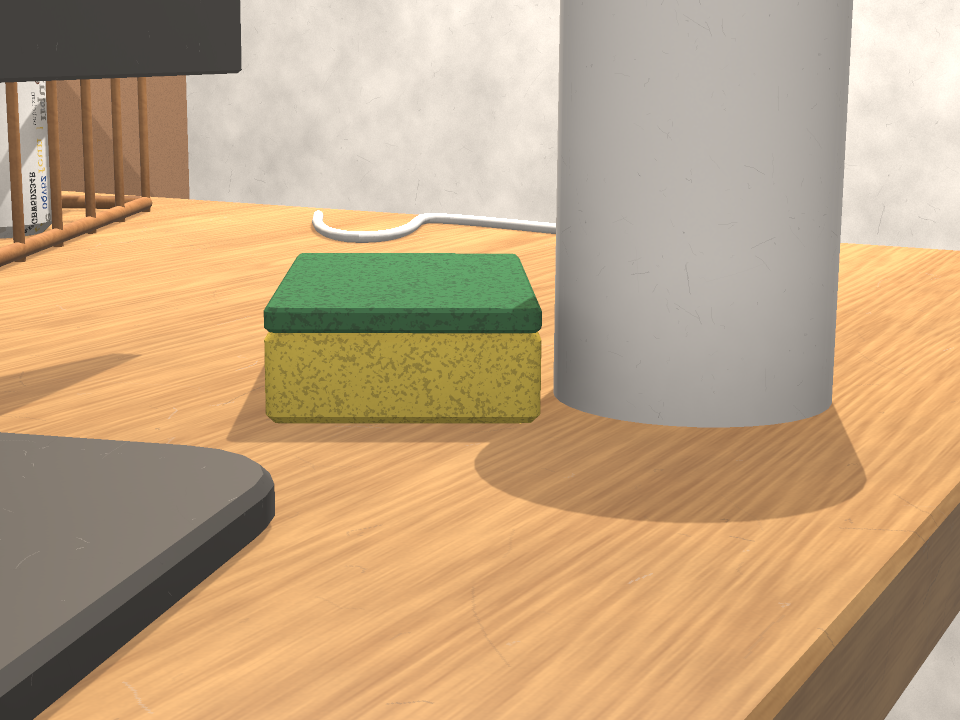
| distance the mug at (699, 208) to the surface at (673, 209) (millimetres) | 6 |
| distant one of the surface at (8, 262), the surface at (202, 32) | surface at (8, 262) |
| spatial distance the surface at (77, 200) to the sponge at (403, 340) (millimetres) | 514 |
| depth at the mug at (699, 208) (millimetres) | 361 |
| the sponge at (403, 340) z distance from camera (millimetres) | 367 |
